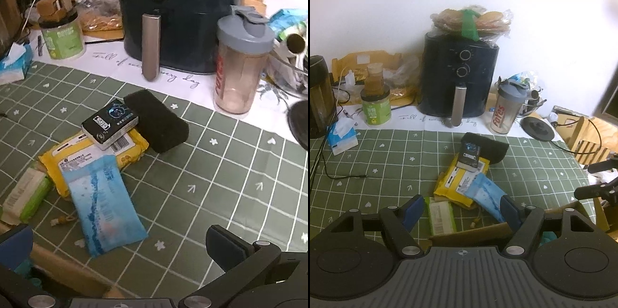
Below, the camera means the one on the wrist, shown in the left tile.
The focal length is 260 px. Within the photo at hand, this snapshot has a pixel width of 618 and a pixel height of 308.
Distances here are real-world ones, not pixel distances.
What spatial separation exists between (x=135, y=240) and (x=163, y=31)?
0.380 m

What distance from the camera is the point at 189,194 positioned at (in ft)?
1.269

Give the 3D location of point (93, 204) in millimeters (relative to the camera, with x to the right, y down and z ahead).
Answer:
(-81, 67, 345)

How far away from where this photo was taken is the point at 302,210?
1.190ft

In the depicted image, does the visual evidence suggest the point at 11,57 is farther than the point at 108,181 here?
Yes

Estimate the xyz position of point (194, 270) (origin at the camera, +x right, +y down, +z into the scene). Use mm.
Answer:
(55, 149, 320)

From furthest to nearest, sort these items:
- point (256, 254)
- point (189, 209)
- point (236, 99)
point (236, 99), point (189, 209), point (256, 254)

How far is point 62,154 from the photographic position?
0.385 m

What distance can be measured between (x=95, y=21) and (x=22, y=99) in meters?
0.329

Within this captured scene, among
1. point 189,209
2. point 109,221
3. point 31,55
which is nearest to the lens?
point 109,221

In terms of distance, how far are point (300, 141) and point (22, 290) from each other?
486 millimetres

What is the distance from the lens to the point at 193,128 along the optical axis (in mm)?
464

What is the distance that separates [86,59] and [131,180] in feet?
1.203

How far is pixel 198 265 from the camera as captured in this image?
1.060 ft

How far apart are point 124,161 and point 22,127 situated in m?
0.242

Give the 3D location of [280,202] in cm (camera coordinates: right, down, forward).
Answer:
(19.7, 7.1, 37.3)

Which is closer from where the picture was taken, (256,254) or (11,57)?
(256,254)

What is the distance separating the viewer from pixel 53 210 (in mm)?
376

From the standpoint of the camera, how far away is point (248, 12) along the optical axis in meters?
0.332

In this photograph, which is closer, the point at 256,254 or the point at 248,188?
the point at 256,254

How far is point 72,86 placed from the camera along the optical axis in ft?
1.804

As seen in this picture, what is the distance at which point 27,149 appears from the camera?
445 millimetres

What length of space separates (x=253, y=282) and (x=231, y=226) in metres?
0.303
